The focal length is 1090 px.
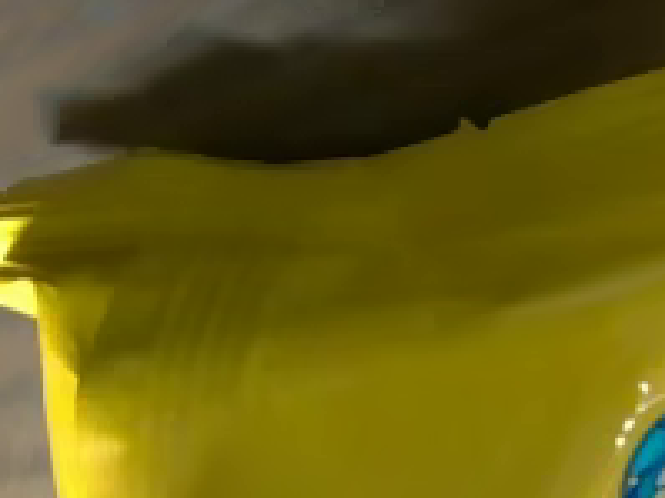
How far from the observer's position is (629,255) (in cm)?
6.9

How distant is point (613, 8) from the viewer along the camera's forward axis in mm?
84

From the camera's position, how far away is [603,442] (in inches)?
2.68

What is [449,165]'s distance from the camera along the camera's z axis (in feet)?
0.265

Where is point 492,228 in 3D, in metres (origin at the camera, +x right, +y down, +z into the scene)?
(0.011, -0.001, 0.074)

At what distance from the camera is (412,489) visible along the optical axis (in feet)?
0.226

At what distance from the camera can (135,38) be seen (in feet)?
0.320

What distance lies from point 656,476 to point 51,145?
0.207ft

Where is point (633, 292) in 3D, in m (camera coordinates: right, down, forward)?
(0.019, 0.003, 0.068)

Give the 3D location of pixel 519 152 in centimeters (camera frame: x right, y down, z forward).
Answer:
(1.3, -0.7, 7.9)

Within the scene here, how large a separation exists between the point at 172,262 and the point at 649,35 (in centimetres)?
4.0

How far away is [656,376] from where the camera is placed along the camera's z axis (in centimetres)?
6.8

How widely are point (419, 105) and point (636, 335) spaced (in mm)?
31

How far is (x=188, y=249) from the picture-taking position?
3.12 inches

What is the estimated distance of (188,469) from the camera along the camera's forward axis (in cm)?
7.2

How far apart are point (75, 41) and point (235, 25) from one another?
0.052 ft

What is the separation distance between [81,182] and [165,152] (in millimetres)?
14
